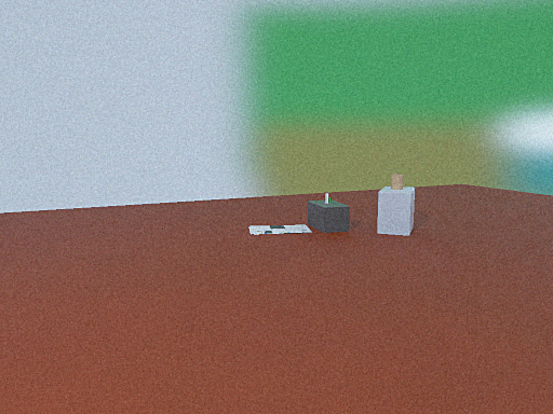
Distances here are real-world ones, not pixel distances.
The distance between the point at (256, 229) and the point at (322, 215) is 97 mm.
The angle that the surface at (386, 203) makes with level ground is 90 degrees.
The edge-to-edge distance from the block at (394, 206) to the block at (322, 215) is 39 mm.
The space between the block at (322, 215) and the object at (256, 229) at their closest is 6 mm.
